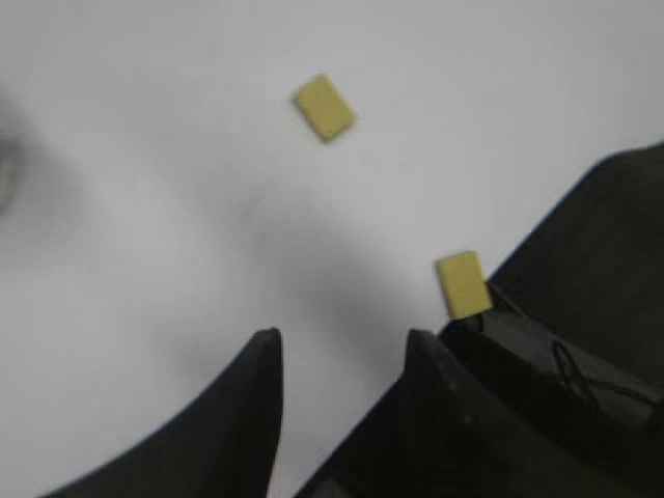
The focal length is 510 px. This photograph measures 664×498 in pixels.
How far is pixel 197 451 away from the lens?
0.071 m

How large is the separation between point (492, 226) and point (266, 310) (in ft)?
0.444

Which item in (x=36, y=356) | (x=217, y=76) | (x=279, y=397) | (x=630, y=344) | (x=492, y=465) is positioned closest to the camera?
(x=492, y=465)

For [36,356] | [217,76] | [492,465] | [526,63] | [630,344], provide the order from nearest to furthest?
1. [492,465]
2. [36,356]
3. [217,76]
4. [526,63]
5. [630,344]

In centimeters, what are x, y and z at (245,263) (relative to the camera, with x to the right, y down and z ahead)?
(-4.5, 1.7, 26.5)

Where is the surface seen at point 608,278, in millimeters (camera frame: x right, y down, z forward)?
(601, 104, 1117)

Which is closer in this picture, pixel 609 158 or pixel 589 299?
pixel 609 158

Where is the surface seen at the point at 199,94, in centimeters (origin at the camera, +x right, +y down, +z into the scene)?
(-7.1, -7.3, 27.5)

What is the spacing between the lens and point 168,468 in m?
0.067

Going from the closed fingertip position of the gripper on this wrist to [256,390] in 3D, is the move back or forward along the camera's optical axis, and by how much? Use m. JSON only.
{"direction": "back", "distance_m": 0.030}

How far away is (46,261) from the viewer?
25.0cm

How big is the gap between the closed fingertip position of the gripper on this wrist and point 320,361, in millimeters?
148

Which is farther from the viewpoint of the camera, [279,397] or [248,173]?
[248,173]

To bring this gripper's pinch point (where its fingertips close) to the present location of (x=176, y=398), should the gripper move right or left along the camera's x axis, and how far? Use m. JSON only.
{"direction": "left", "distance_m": 0.078}

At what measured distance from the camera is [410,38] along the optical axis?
30.0 cm

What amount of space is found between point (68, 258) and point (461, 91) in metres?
0.231

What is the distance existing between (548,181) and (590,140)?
0.130 ft

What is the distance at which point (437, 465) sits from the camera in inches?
3.54

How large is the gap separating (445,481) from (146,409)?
20.1 cm

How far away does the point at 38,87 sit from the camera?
0.263m

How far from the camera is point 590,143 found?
0.309 meters

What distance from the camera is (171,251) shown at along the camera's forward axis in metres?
0.260

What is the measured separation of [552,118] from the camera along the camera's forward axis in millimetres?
307

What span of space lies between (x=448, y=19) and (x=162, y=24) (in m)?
0.165

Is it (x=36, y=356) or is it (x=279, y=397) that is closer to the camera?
(x=279, y=397)

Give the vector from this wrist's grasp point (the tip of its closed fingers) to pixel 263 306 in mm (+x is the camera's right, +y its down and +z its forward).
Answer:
(-38, 8, 143)

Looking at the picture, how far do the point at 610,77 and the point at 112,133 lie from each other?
11.56 inches
